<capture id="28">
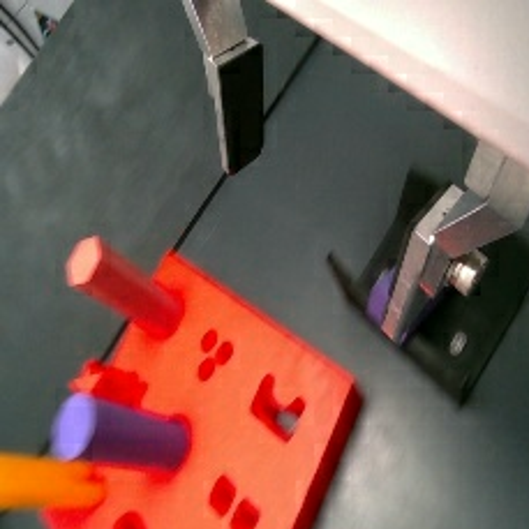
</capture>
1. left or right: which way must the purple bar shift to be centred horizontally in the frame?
right
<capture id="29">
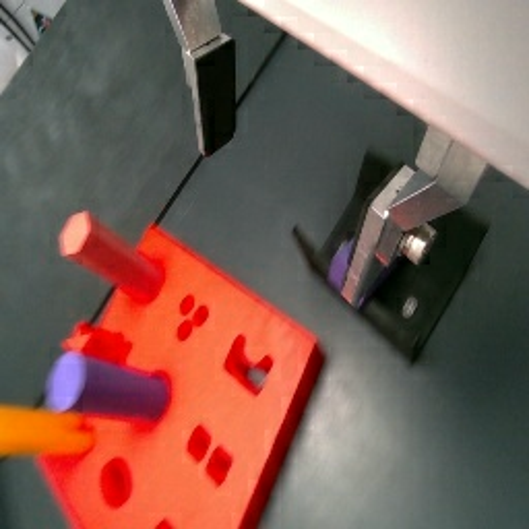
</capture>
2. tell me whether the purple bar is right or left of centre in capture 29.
left
